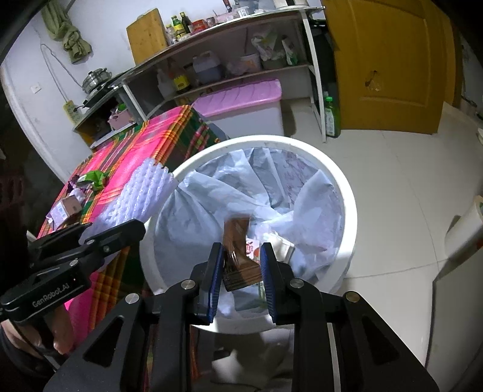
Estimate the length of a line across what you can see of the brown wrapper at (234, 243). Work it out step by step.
Physical size ≈ 4.9 cm
Opposite edges: (229, 219), (244, 287)
Size in the image = √((244 - 229)² + (287 - 219)²) = 70 px
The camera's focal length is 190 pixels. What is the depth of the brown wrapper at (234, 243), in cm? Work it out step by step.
Depth = focal length × physical size / size in the image = 190 × 4.9 / 70 = 13.3 cm
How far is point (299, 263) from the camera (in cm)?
25.3
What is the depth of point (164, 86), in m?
1.018
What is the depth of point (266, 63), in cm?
84.9
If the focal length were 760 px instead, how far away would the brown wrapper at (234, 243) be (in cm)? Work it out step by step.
Depth = focal length × physical size / size in the image = 760 × 4.9 / 70 = 53.2 cm
